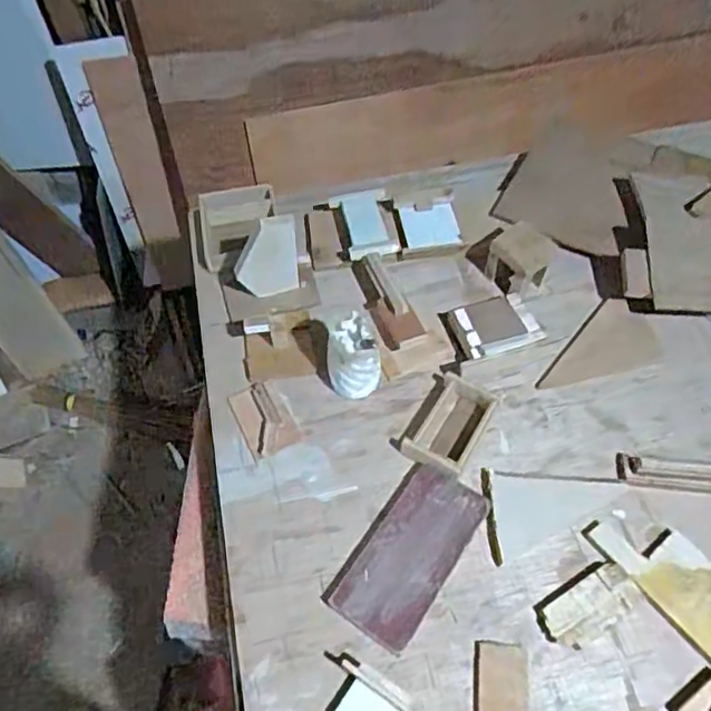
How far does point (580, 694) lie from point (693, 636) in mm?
133

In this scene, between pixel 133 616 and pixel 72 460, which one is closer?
pixel 133 616

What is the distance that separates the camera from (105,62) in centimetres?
145.0

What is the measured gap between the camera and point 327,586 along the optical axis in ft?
2.32

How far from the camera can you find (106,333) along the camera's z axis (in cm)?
183.9

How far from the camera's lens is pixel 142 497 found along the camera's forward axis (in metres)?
1.63

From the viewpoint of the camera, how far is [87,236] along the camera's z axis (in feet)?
6.10

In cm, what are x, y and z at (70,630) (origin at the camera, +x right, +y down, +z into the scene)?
(-63.8, 61.6, 146.1)

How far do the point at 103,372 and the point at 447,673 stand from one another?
1419 millimetres

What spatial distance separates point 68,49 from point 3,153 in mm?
418

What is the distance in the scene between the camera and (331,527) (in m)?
0.75

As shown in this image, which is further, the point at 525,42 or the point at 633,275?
the point at 525,42

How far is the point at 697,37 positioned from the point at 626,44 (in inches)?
6.11

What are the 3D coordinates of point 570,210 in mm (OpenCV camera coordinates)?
(350, -237, 1063)

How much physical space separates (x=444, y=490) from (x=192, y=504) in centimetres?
33.2

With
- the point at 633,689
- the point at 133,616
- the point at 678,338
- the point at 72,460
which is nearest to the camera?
the point at 633,689

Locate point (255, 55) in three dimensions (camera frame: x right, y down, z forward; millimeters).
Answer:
(-213, -641, 1391)

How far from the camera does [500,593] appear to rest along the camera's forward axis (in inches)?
27.63

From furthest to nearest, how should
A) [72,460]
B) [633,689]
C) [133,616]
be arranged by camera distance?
[72,460] > [133,616] > [633,689]

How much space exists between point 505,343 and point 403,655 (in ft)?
1.28

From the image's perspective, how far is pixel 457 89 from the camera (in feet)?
5.07

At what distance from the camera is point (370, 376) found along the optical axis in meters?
0.80

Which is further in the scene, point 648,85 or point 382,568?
point 648,85
